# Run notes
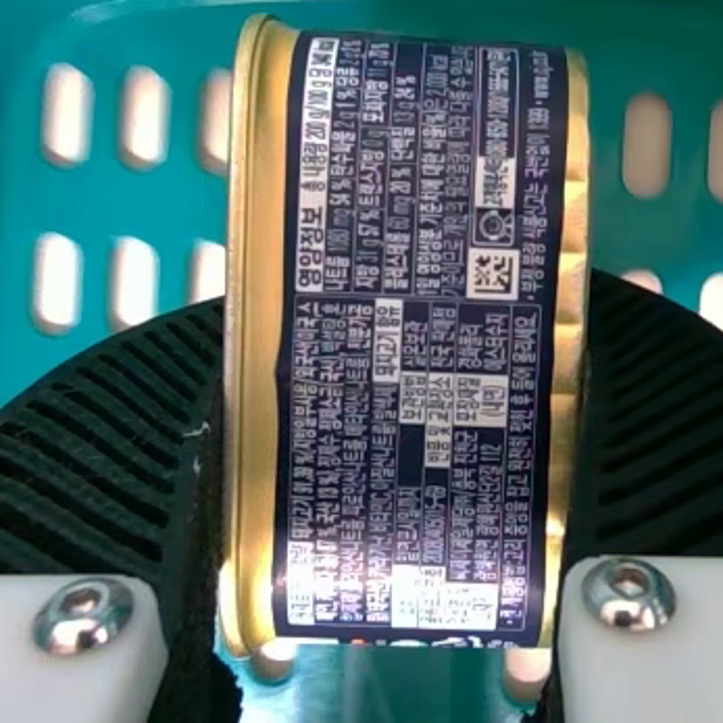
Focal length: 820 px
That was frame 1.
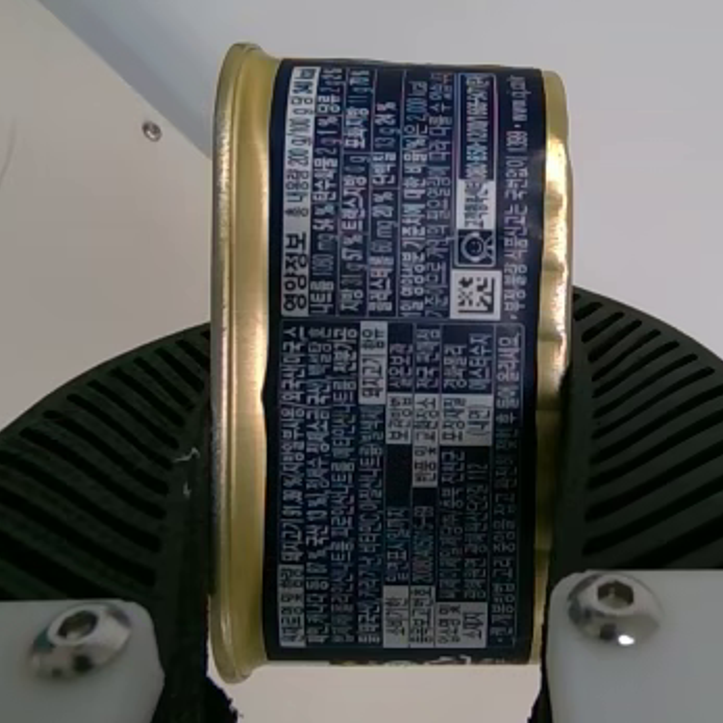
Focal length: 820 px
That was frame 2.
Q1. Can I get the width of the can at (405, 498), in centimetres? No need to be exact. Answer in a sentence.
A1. The estimated width of the can at (405, 498) is 5 centimeters.

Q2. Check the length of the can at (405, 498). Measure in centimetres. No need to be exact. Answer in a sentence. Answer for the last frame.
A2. Measured along its longest side, the can at (405, 498) is about 8 centimeters.

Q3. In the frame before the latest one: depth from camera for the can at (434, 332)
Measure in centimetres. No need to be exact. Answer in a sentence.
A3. The distance between the lens and the can at (434, 332) is 11 centimeters.

